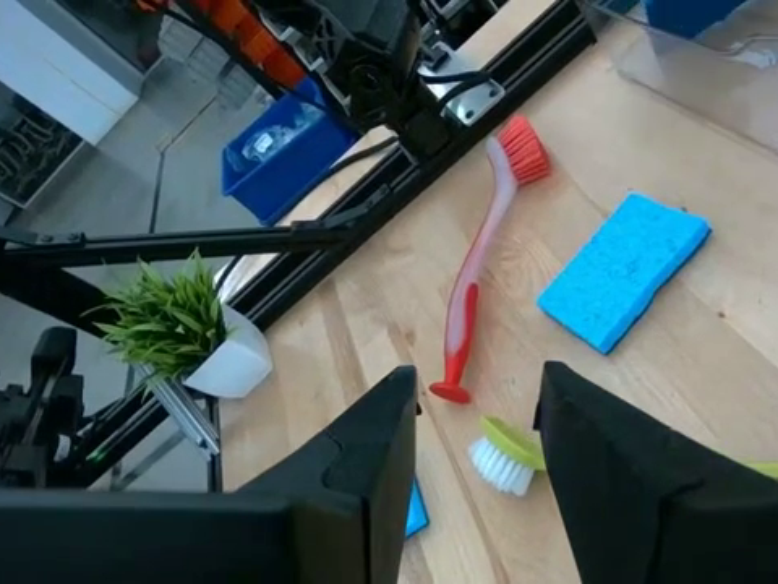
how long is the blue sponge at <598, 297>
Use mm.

Taking its longest dimension, the blue sponge at <598, 297> measures about 102 mm.

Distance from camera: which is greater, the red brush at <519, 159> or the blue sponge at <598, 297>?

In terms of distance to the camera, between the red brush at <519, 159> and the blue sponge at <598, 297> the larger belongs to the red brush.

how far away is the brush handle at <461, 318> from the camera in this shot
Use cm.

The estimated depth of the brush handle at <461, 318> from the camera is 39.1 cm.

